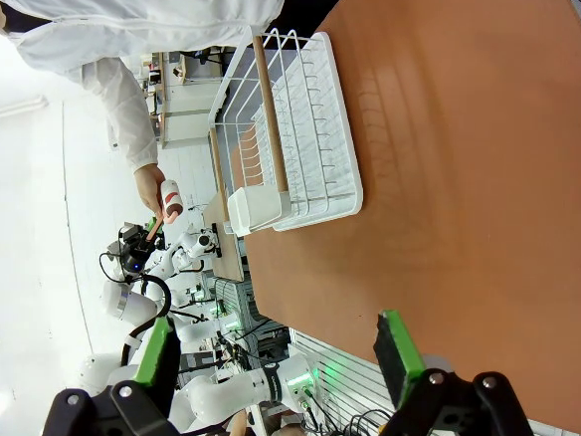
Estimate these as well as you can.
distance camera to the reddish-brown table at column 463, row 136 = 36.0cm
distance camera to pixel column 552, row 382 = 26.1cm
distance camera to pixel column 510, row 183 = 30.9cm
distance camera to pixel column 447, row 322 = 41.2cm
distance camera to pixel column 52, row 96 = 431.3cm
